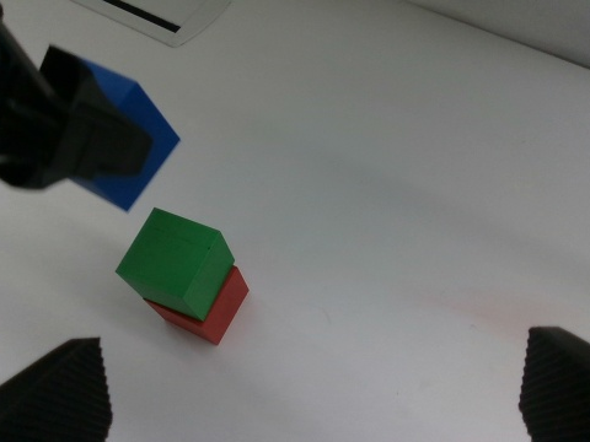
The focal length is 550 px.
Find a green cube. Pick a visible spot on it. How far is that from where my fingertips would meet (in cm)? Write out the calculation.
Where the fingertips would meet: pixel (329, 373), depth ≈ 11.9 cm
Green cube: pixel (176, 264), depth ≈ 34.0 cm
Forward = object depth − fingertip depth = 34.0 − 11.9 = 22.1 cm
Right of the fingertips ≈ -8.0 cm
Down from the fingertips ≈ -0.7 cm
Total distance = √(forward² + right² + down²) = √(22.1² + (-8.0)² + (-0.7)²) = 23.5 cm
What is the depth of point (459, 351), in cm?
39.8
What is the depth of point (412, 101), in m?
0.502
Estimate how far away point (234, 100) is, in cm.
51.9
